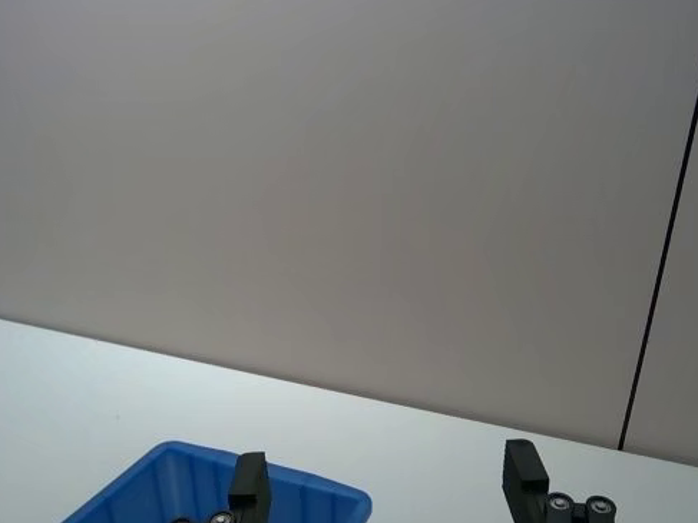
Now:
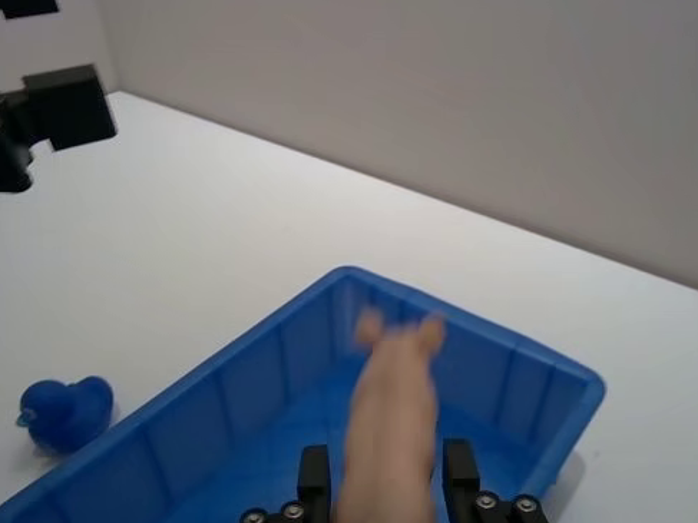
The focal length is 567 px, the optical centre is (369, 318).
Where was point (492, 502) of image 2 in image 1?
on the gripper
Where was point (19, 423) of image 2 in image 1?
out of view
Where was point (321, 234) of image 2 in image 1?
[152, 418]
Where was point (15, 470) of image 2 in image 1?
out of view
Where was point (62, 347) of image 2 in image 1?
out of view
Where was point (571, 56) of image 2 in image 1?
[335, 259]
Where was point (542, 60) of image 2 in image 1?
[315, 263]
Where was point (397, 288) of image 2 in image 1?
[210, 454]
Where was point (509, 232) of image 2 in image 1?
[316, 394]
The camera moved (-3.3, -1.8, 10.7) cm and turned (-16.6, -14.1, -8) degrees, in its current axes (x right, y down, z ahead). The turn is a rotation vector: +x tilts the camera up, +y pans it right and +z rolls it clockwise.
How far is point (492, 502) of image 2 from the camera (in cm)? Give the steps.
Same point in image 1: it moves with the camera, so can't triangulate
Depth by eye ≈ 14.6 cm
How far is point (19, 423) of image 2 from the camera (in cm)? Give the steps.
Same point in image 1: out of view, so can't triangulate
Depth by eye ≈ 31.4 cm
